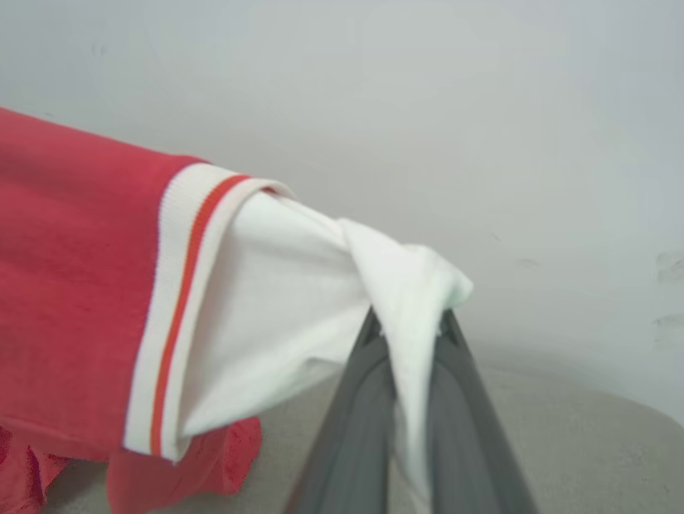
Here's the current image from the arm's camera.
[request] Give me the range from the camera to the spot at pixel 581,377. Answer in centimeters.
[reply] 59.0
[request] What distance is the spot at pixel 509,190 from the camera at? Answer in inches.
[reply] 18.3
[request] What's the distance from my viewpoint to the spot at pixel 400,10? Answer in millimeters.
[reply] 398
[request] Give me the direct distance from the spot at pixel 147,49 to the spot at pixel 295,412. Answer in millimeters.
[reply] 431
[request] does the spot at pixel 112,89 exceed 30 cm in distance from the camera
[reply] Yes
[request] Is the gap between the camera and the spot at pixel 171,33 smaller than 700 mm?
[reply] Yes
